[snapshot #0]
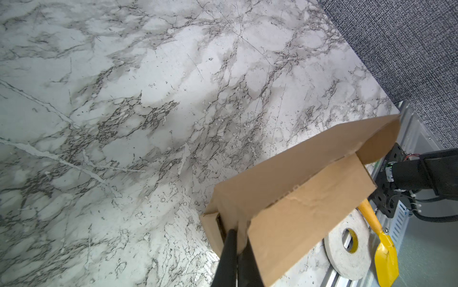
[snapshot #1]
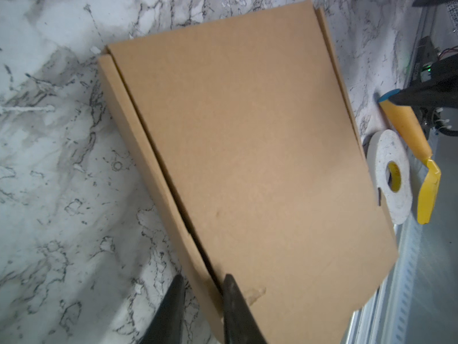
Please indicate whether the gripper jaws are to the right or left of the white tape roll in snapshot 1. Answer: Left.
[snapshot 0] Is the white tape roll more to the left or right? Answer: Right.
